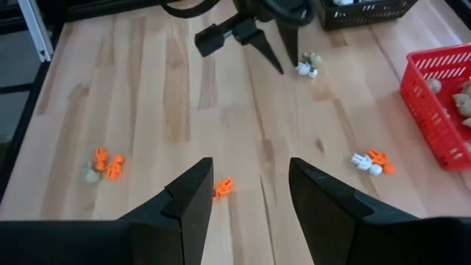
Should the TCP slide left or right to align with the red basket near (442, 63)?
right
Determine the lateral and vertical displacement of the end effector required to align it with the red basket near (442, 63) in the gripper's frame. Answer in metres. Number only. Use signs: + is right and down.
(0.260, -0.030)
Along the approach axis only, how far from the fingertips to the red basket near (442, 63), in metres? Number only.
0.222
